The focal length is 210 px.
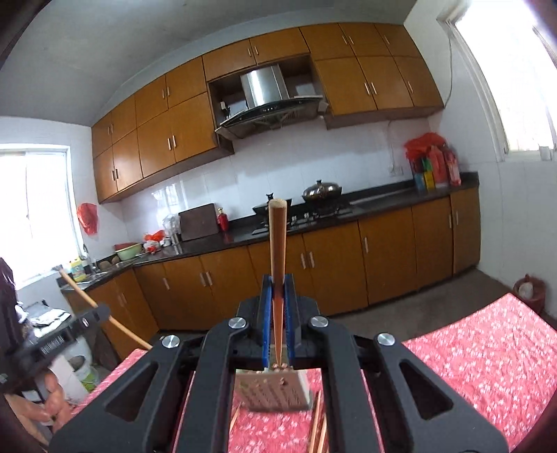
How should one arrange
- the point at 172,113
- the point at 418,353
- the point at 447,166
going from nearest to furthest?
1. the point at 418,353
2. the point at 447,166
3. the point at 172,113

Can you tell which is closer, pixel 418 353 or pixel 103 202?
pixel 418 353

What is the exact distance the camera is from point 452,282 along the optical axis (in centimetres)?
129.7

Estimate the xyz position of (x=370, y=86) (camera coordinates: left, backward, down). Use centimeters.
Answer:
(-71.9, -130.9, -109.0)

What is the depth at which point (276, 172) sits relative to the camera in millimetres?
1868

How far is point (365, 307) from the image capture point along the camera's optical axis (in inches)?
57.79

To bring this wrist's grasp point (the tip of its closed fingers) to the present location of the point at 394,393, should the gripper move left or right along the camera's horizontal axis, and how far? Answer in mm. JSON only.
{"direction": "right", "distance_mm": 32}

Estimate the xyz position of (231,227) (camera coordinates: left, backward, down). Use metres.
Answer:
(0.430, -1.964, 0.008)

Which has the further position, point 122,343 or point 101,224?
point 101,224

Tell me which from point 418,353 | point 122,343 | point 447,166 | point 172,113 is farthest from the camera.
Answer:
point 172,113

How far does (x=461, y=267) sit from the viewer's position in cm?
127.1

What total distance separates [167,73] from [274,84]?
1.051 meters

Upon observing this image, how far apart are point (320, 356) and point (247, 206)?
1919 millimetres

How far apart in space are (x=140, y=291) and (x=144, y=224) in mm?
855

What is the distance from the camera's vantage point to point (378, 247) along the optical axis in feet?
4.373

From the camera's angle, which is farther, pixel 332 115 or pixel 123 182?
pixel 123 182

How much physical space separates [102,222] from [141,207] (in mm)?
512

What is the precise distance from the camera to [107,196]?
1.728 m

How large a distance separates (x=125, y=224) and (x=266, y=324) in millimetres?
2817

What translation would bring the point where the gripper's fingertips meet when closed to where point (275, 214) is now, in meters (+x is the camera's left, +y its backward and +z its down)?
(0.002, 0.038, -0.042)

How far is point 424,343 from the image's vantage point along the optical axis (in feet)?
1.141

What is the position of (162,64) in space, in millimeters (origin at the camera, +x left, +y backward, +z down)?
(1152, -1452, -1614)

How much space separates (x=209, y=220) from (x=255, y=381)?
180.8 centimetres

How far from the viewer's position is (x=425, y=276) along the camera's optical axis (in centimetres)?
133.1

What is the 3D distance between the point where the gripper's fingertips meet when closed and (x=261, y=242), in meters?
1.284

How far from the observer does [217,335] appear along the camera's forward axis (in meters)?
0.069

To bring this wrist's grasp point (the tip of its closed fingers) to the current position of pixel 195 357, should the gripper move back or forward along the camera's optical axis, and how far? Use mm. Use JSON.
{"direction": "back", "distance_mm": 65}
